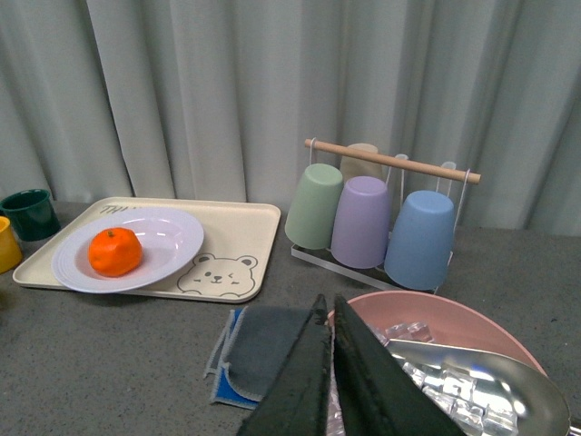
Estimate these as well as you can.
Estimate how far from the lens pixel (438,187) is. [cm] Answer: 51.9 centimeters
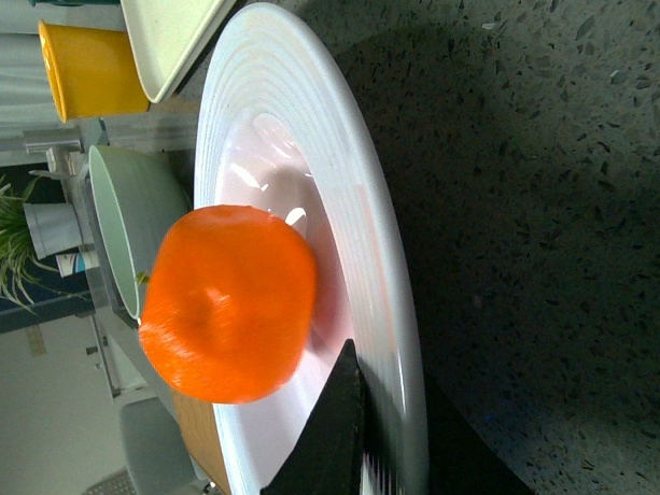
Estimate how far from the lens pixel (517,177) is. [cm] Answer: 10.5 centimeters
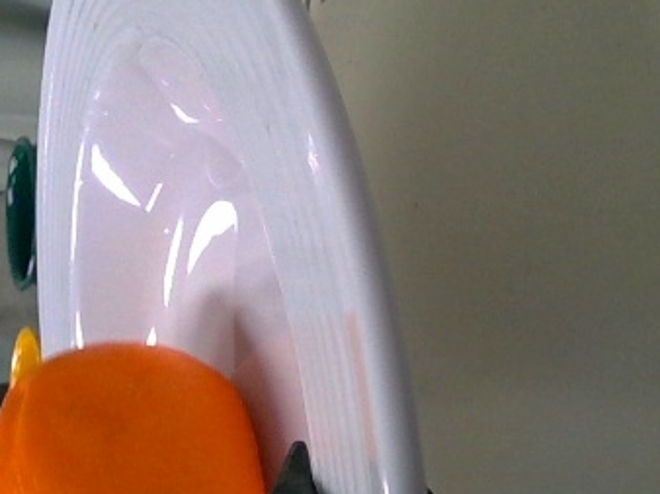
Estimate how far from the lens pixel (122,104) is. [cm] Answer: 18.0 centimeters
